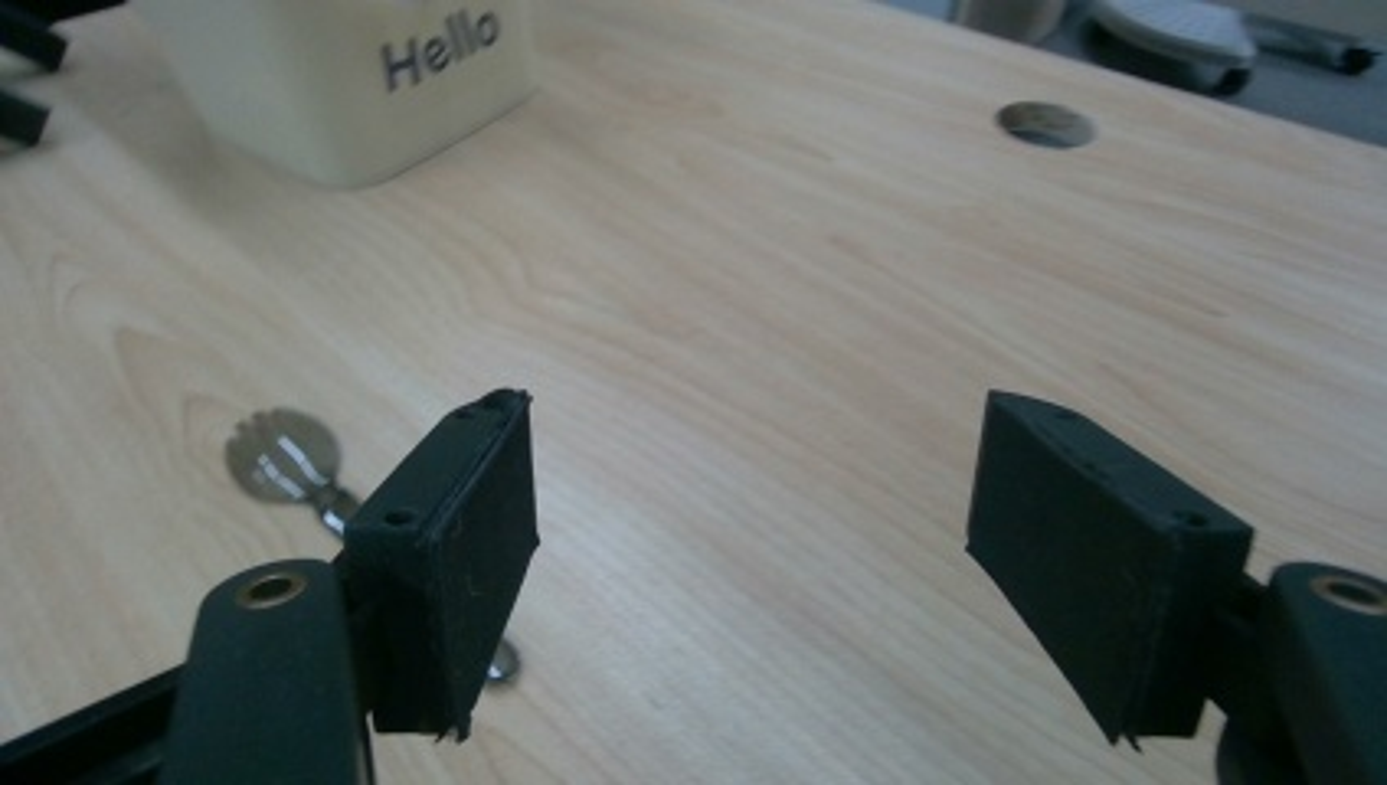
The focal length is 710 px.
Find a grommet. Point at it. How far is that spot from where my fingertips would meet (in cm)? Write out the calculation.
Where the fingertips would meet: at (748, 433), depth ≈ 11.2 cm
Grommet: at (1048, 125), depth ≈ 37.7 cm
Ahead = object depth − fingertip depth = 37.7 − 11.2 = 26.5 cm
Right of the fingertips ≈ 18.1 cm
Down from the fingertips ≈ -14.8 cm
Total distance = √(ahead² + right² + down²) = √(26.5² + 18.1² + (-14.8)²) = 35.3 cm
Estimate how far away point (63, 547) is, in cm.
21.7
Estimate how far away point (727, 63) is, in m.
0.43
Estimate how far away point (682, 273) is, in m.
0.30
